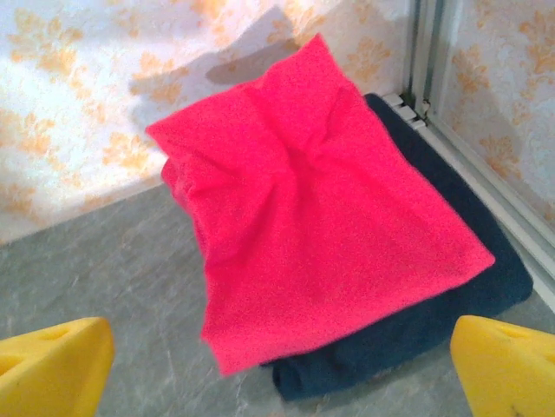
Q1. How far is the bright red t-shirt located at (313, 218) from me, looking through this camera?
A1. 0.210 metres

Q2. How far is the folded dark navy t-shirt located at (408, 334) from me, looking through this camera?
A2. 0.199 metres

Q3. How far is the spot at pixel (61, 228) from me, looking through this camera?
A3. 0.378 metres

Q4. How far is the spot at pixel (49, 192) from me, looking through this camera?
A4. 0.380 metres

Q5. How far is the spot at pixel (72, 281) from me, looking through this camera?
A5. 0.331 metres

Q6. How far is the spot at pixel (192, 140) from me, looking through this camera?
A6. 0.248 metres

